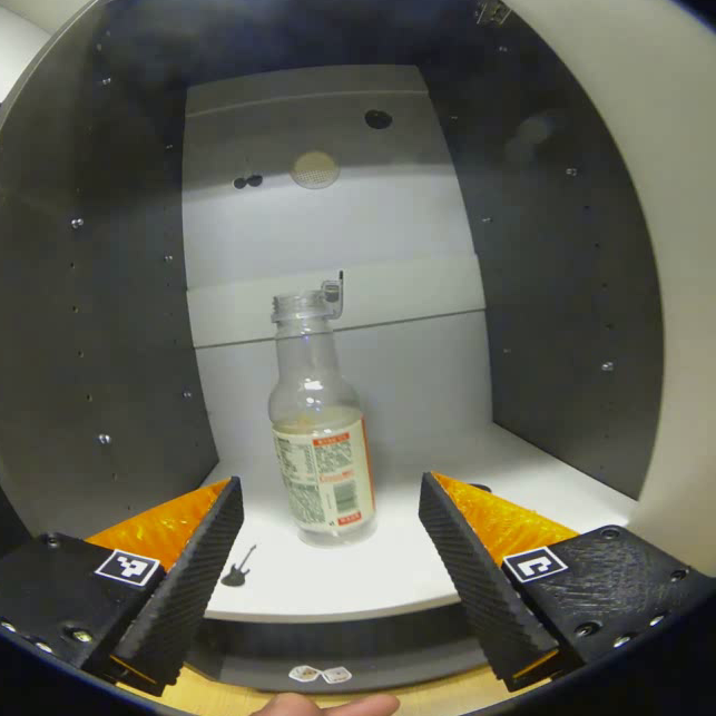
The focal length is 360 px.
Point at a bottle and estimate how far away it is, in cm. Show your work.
Location: (314, 403)
Endpoints: (271, 423), (359, 408)
Size in pixels = √((359 - 271)² + (423 - 408)²) = 89 px
Actual size ≈ 5.1 cm
Depth = focal length · actual size / size in pixels = 360 · 5.1 / 89 = 20.6 cm
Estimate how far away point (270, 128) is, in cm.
36.3
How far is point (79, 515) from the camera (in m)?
0.130
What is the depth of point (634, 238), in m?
0.147
